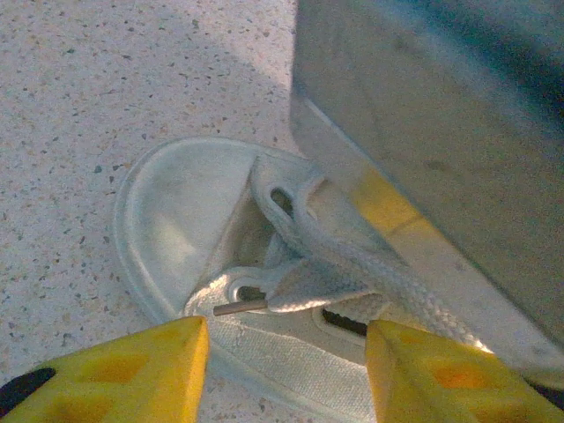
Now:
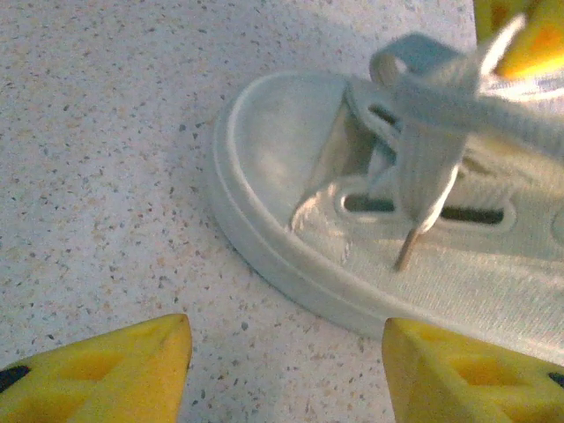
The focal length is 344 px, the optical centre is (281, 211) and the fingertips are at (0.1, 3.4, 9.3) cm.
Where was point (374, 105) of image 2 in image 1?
[277, 190]
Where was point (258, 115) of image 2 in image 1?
[159, 194]
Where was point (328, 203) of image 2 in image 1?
[221, 293]
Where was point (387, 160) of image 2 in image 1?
[282, 253]
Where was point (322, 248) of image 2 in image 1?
[214, 335]
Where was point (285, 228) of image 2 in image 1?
[178, 314]
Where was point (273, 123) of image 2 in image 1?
[173, 204]
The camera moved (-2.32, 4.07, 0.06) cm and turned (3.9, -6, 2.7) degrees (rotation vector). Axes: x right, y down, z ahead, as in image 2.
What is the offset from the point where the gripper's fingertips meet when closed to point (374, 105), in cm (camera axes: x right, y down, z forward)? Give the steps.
In image 1: (277, 190)
Lens distortion: small
Corrected for the turn = (277, 190) rotated by (-3.9, 6, -2.7) degrees = (313, 213)
Disparity in y = 213 - 105 = 108 px
Pixels from centre = 213 - 211 = 2 px
Depth = (focal length · move down - pixels from centre · move ahead) / disparity = (344 · 4.07 - 2 · 0.06) / 108 = (1400.08 - 0.12) / 108 = 1399.96 / 108 = 13.0 cm
Right of the camera = (x - centre x) · depth / focal length = (374 - 281) · 13.0 / 344 = 3.5 cm
Down from the camera = (y - centre y) · depth / focal length = (105 - 211) · 13.0 / 344 = -4.0 cm
Offset = (right, down, depth) - fingertips = (3.5, -4.0, 13.0) - (0.1, 3.4, 9.3) = (3.4, -7.4, 3.7) cm
If I closed now, would that point be between the fingertips? no
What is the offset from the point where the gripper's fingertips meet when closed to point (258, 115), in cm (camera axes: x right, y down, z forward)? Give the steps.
In image 1: (159, 194)
Lens distortion: small
Corrected for the turn = (159, 194) rotated by (-3.9, 6, -2.7) degrees = (198, 222)
Disparity in y = 222 - 115 = 107 px
Pixels from centre = 222 - 211 = 11 px
Depth = (focal length · move down - pixels from centre · move ahead) / disparity = (344 · 4.07 - 11 · 0.06) / 107 = (1400.08 - 0.66) / 107 = 1399.42 / 107 = 13.1 cm
Right of the camera = (x - centre x) · depth / focal length = (258 - 281) · 13.1 / 344 = -0.9 cm
Down from the camera = (y - centre y) · depth / focal length = (115 - 211) · 13.1 / 344 = -3.7 cm
Offset = (right, down, depth) - fingertips = (-0.9, -3.7, 13.1) - (0.1, 3.4, 9.3) = (-1.0, -7.1, 3.8) cm
If I closed now, would that point be between the fingertips? no
